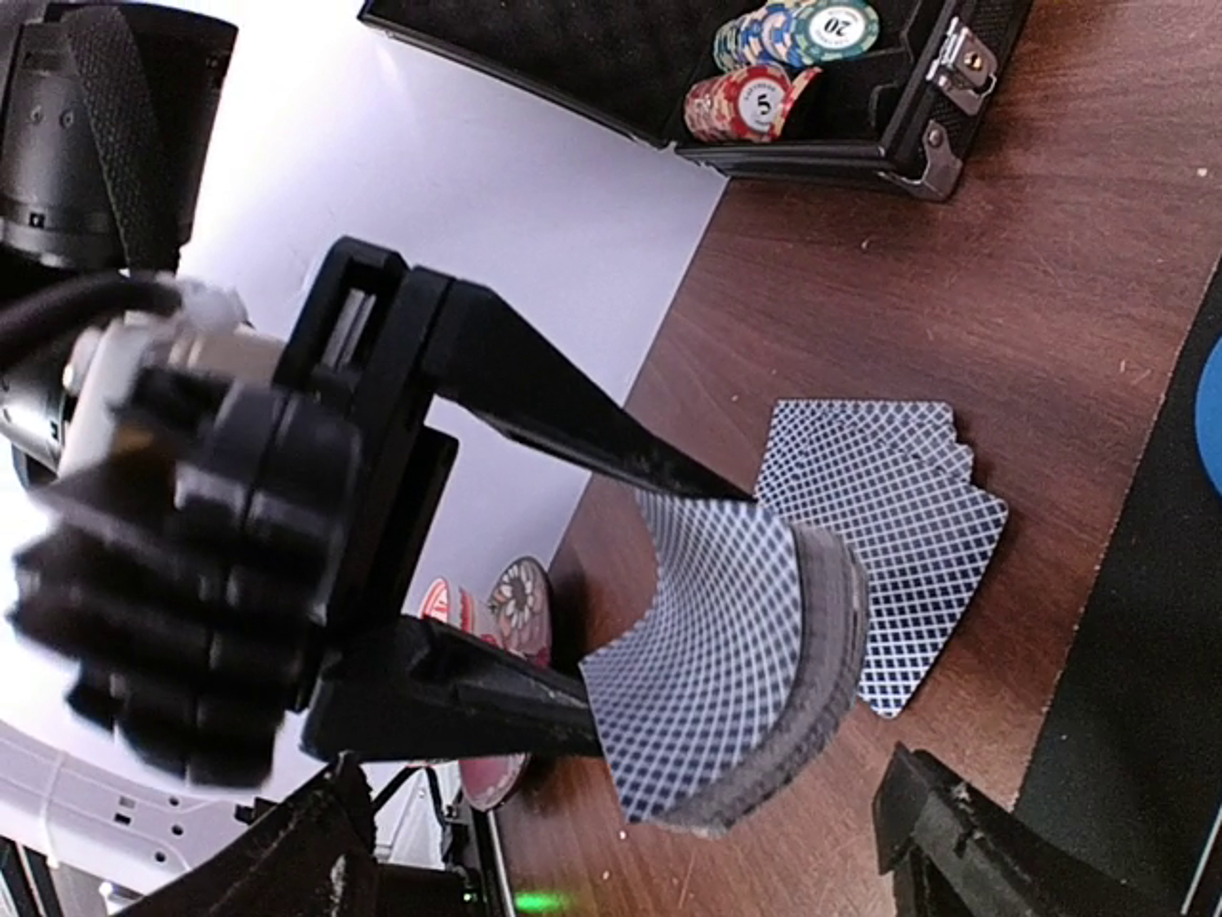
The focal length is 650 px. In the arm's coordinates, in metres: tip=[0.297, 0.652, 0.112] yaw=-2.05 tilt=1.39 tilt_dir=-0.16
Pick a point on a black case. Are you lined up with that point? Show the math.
Black case: pixel (888, 119)
Where the gripper would land if lowered straight down: (666, 804)
Offset right in the image ≈ 0.089 m
Offset up in the image ≈ 0.173 m
Image right, in the arm's axes = (cos(yaw), sin(yaw)) = (cos(-2.05), sin(-2.05)) = (-0.461, -0.887)
Image up, in the arm's axes = (-sin(yaw), cos(yaw)) = (0.887, -0.461)
Move = offset right × image right + offset up × image up = 0.089 × (-0.461, -0.887) + 0.173 × (0.887, -0.461) = (0.112, -0.159) m
Goal = tip + move = (0.297, 0.652) + (0.112, -0.159) = (0.409, 0.493) m
Length of the move = √(0.112² + (-0.159)²) = 0.194 m
Lined up (within 0.02 m)? 0.194 ≥ 0.02, so no
